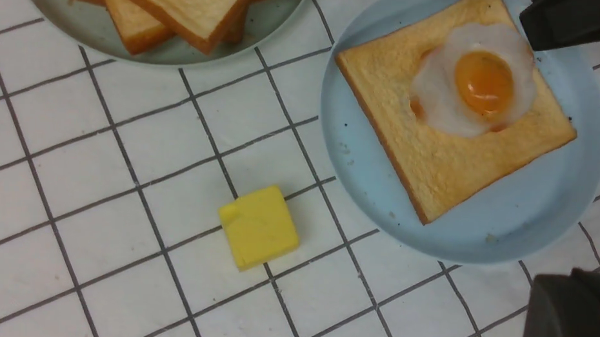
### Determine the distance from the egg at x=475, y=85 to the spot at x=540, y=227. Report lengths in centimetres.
9.8 cm

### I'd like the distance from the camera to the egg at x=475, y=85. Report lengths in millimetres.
348 mm

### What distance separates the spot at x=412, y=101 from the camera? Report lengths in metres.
0.349 m

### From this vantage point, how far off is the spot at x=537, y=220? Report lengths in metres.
0.360 m

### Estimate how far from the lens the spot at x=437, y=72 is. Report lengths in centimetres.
34.8 cm

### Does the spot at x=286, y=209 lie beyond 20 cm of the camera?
yes

